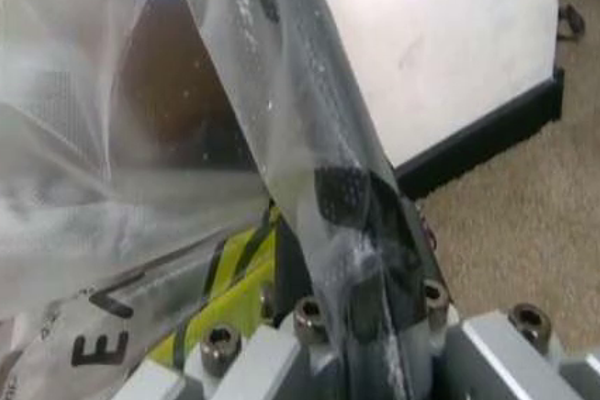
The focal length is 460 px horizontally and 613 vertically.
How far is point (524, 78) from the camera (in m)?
0.53
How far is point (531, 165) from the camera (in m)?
0.54
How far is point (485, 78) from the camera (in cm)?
50.8
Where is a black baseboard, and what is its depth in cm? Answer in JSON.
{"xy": [506, 127], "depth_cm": 54.6}
